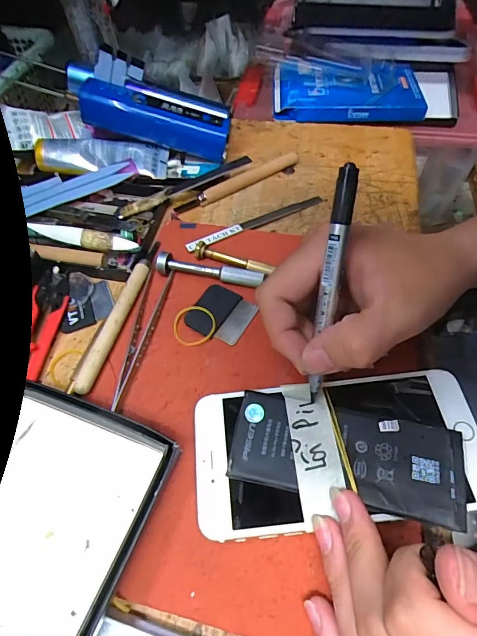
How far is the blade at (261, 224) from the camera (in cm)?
31.9
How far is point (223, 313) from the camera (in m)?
0.263
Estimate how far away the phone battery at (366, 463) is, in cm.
20.1
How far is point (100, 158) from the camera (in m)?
0.332
